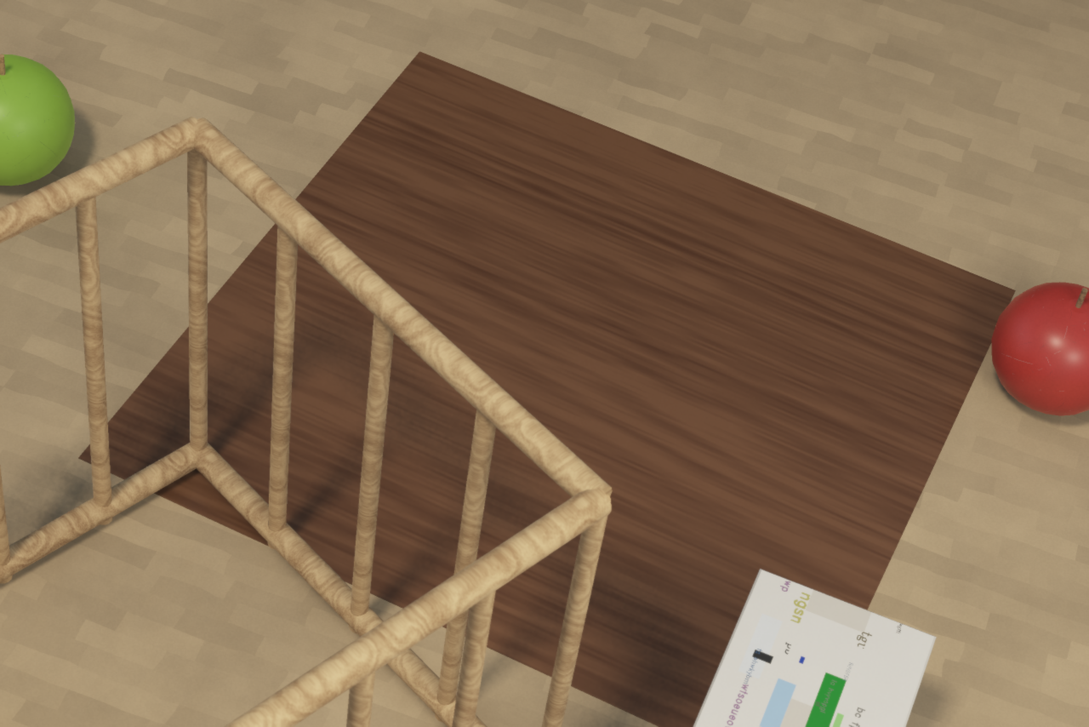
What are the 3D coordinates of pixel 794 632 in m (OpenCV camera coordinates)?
(0.091, 0.098, 0.801)

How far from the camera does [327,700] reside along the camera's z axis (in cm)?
62.5

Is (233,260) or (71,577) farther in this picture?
(233,260)

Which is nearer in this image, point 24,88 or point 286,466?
point 286,466

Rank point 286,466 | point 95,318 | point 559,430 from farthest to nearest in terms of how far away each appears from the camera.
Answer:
point 559,430 > point 286,466 > point 95,318

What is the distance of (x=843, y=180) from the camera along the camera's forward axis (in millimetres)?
1075

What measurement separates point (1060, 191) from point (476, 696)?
51.0cm

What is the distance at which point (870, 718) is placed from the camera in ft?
2.559

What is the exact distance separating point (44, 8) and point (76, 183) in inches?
14.87

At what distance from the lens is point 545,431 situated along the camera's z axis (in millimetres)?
695

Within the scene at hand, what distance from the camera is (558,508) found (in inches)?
26.58

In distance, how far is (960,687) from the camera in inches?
34.67

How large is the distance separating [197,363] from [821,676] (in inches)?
10.65

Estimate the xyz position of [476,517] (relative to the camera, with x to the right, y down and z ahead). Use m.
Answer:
(-0.023, 0.052, 0.748)

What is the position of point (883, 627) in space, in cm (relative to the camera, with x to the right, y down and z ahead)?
(12.4, 9.7, 80.7)

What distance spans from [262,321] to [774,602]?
0.284 metres

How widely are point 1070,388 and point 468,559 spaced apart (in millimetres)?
320

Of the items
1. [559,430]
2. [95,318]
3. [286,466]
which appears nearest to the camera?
[95,318]

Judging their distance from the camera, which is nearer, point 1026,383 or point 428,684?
point 428,684

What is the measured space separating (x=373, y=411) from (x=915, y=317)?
343 mm

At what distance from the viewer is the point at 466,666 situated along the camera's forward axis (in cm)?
69.1

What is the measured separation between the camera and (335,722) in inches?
32.95

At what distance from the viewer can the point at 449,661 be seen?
2.663 feet
